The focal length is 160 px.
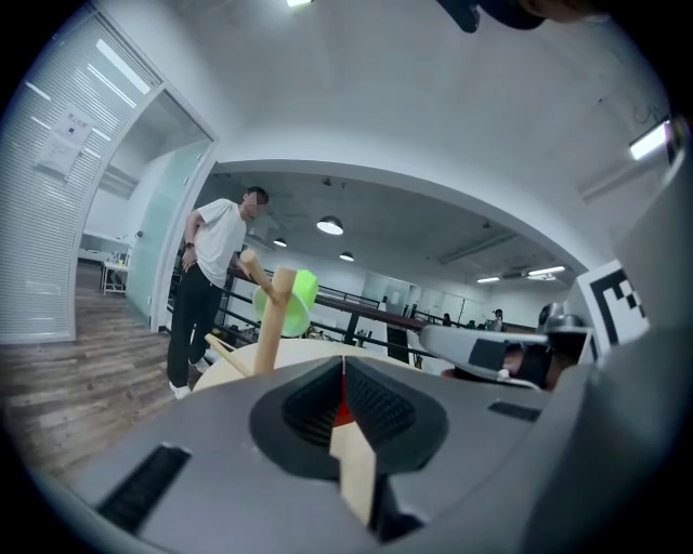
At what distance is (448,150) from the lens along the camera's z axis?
1171mm

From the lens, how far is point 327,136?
4.288 ft

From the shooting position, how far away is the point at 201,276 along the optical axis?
0.92 m

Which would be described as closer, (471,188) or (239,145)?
(471,188)

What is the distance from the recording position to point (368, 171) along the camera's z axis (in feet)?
4.17

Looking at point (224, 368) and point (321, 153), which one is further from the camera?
point (321, 153)

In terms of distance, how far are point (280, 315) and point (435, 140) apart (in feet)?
6.49

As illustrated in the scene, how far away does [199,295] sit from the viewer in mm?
935

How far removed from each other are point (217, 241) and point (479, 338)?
4.464 feet

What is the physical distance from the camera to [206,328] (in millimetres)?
1078

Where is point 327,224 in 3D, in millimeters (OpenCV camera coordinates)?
(-306, -936, 2838)

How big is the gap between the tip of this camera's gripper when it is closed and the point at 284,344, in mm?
703

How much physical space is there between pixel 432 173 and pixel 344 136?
89.3 cm

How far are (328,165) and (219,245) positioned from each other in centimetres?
112.9

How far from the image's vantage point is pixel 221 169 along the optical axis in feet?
5.09

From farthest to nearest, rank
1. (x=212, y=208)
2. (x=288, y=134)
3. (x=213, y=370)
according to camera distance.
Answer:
(x=288, y=134)
(x=212, y=208)
(x=213, y=370)

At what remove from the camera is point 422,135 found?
1.21m

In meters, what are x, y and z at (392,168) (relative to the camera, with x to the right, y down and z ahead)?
(0.404, -0.915, 1.198)

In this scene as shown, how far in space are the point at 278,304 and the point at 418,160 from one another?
164.4 centimetres

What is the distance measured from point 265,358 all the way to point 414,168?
5.240 feet

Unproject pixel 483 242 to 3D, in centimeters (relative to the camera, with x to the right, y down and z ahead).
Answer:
(380.1, -92.1, 362.5)

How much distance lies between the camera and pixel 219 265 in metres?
1.02

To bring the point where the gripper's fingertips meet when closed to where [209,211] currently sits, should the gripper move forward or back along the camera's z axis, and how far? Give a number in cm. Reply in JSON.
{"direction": "forward", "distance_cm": 79.5}

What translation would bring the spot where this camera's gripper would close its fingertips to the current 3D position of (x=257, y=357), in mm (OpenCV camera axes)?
(-93, 26, 28)

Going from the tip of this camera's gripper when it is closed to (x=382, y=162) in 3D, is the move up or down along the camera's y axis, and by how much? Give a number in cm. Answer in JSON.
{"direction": "up", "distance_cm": 103.0}

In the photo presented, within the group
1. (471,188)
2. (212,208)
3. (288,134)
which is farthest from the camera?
(288,134)

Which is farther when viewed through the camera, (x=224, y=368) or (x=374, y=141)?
(x=374, y=141)
